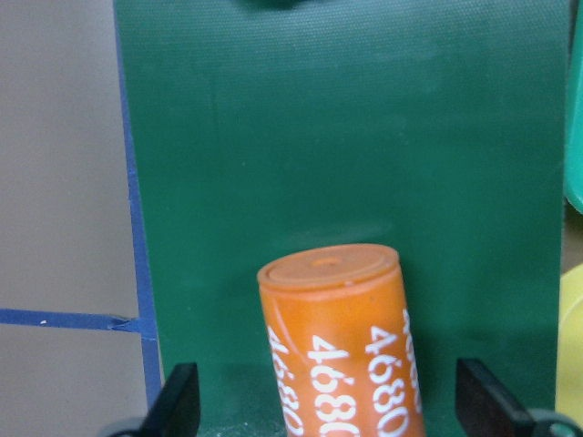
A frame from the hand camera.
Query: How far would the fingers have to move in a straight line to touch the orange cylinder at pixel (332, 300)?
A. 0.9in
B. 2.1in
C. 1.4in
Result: B.
